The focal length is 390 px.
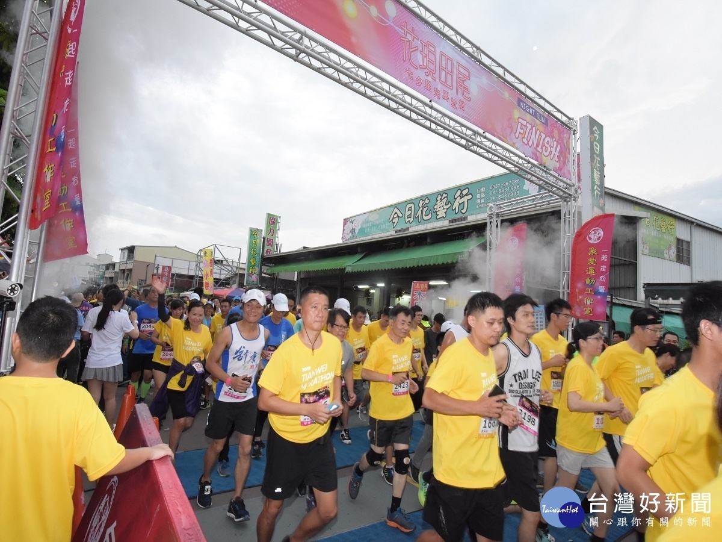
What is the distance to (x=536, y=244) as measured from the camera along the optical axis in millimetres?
11859

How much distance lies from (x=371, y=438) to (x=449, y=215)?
13.4 metres

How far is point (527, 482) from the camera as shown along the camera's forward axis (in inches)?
113

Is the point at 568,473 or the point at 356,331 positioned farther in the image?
the point at 356,331

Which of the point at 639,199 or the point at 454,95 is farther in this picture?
the point at 639,199

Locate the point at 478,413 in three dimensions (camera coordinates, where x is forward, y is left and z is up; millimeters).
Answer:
(2363, -716, -866)

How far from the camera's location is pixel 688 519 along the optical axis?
1000 millimetres

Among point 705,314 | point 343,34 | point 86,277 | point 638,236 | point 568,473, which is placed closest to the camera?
point 705,314

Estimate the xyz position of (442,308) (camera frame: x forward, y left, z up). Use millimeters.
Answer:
(14852, -3117, -1415)

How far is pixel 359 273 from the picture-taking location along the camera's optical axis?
712 inches

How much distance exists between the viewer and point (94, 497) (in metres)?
2.39

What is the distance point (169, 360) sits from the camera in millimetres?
5684

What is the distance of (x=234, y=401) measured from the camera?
3.83m

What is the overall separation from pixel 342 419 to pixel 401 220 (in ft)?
53.5

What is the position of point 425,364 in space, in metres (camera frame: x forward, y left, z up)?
(6.94, -1.16, -1.66)

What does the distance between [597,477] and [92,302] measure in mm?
11392

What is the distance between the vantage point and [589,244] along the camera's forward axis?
340 inches

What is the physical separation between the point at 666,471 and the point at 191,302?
15.5ft

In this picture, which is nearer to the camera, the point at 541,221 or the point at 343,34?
the point at 343,34

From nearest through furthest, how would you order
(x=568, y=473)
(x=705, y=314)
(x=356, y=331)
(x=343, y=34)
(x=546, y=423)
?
(x=705, y=314) → (x=568, y=473) → (x=546, y=423) → (x=343, y=34) → (x=356, y=331)

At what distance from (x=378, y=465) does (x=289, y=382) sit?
299 cm

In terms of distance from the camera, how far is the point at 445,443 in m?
2.52

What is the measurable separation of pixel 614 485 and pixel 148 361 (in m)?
6.50
